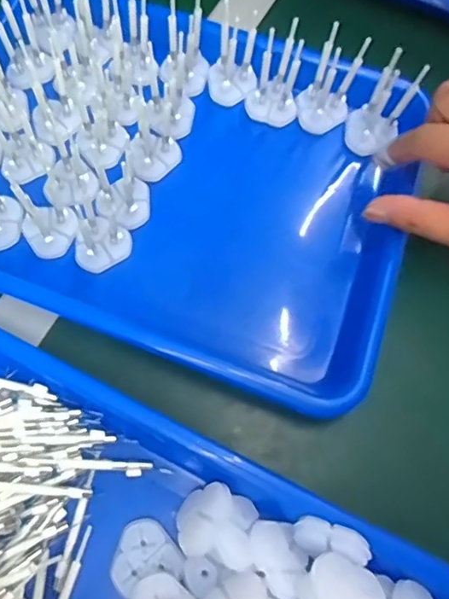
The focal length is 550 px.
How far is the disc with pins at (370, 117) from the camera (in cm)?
37.1
